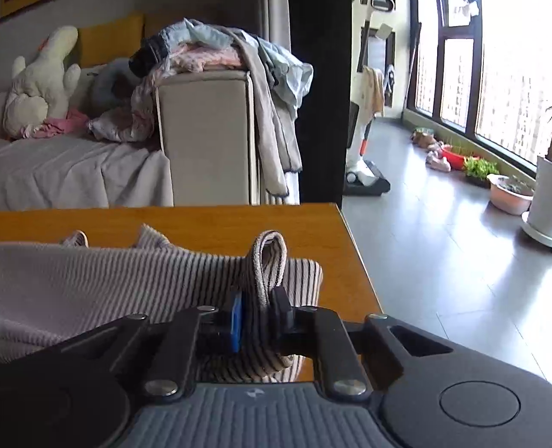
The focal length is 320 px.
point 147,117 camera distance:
83 cm.
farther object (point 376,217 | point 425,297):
Point 376,217.
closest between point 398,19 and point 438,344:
Point 438,344.
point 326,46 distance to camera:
112 cm.
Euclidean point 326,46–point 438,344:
129 cm.
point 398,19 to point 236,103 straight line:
361 cm.
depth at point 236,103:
74 cm.
